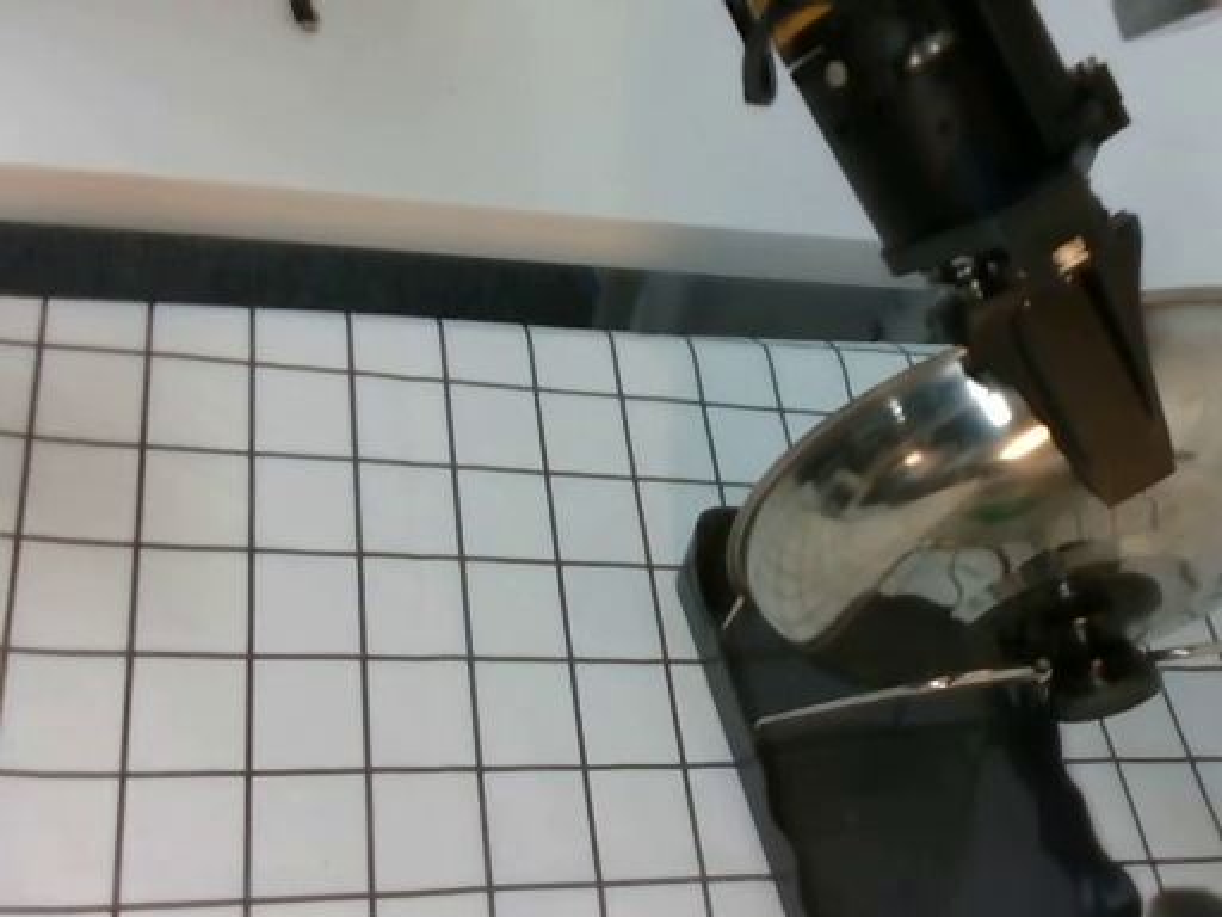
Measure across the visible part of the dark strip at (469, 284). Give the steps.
True size ≈ 3.0 cm
Endpoints: (467, 318), (471, 256)
Size in the image = sqrt((471 - 467)^2 + (318 - 256)^2) = 62 px
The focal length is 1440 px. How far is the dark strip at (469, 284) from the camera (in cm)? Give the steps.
Distance from the camera = focal length * true size / size in the image = 1440 * 3.0 / 62 = 69.7 cm
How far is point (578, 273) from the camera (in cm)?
72.6
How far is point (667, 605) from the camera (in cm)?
63.2
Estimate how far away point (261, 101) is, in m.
0.683
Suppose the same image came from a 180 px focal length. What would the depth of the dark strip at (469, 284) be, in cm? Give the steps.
Distance from the camera = focal length * true size / size in the image = 180 * 3.0 / 62 = 8.7 cm
